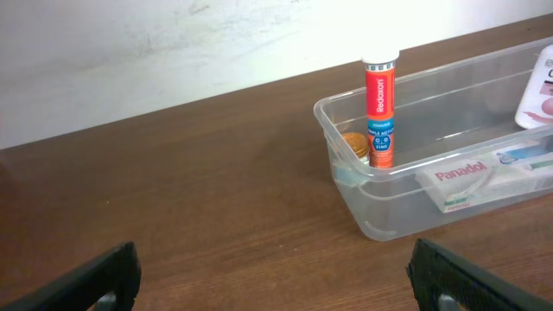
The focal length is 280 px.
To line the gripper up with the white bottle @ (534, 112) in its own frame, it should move 303 millimeters right and 26 millimeters down.
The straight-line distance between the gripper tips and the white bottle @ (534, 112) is 392 millimeters.
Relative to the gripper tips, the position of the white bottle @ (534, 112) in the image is higher.
